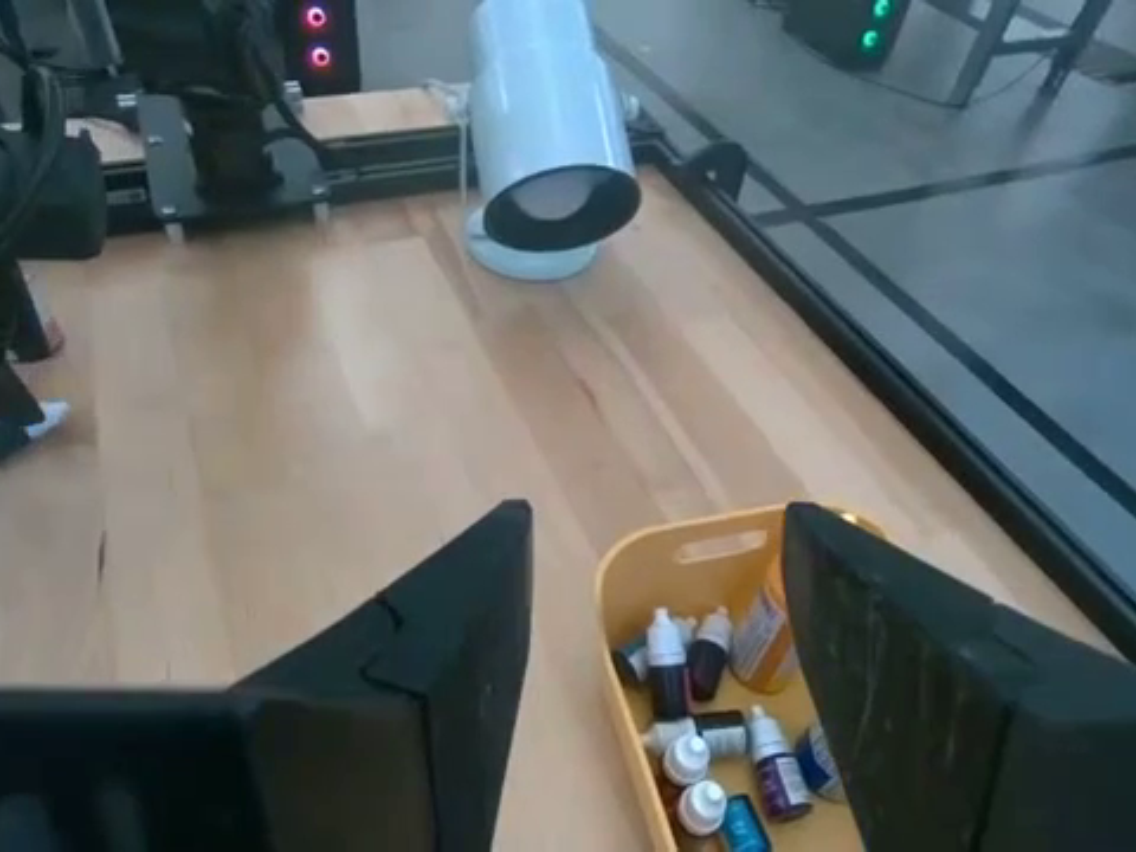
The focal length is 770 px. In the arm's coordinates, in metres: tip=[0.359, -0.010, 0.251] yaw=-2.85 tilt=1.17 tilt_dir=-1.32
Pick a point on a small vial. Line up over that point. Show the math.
Small vial: at (711, 642)
Spot straight below the gripper: below the image
Gap right in the image ~ 0.077 m
Gap up in the image ~ 0.129 m
Image right, in the arm's axes = (cos(yaw), sin(yaw)) = (cos(-2.85), sin(-2.85)) = (-0.958, -0.287)
Image up, in the arm's axes = (-sin(yaw), cos(yaw)) = (0.287, -0.958)
Move = gap right * image right + gap up * image up = 0.077 * (-0.958, -0.287) + 0.129 * (0.287, -0.958) = (-0.037, -0.146) m
Target = tip + move = (0.359, -0.010) + (-0.037, -0.146) = (0.322, -0.156) m
Distance to move = sqrt((-0.037)**2 + (-0.146)**2) = 0.151 m
Already lined up (within 0.02 m)? 0.151 >= 0.02, so no
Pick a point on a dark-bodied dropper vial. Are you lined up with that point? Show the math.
Dark-bodied dropper vial: at (663, 637)
Spot straight below the gripper: below the image
Gap right in the image ~ 0.050 m
Gap up in the image ~ 0.120 m
Image right, in the arm's axes = (cos(yaw), sin(yaw)) = (cos(-2.85), sin(-2.85)) = (-0.958, -0.287)
Image up, in the arm's axes = (-sin(yaw), cos(yaw)) = (0.287, -0.958)
Move = gap right * image right + gap up * image up = 0.050 * (-0.958, -0.287) + 0.120 * (0.287, -0.958) = (-0.013, -0.129) m
Target = tip + move = (0.359, -0.010) + (-0.013, -0.129) = (0.346, -0.139) m
Distance to move = sqrt((-0.013)**2 + (-0.129)**2) = 0.130 m
Lined up (within 0.02 m)? 0.130 >= 0.02, so no
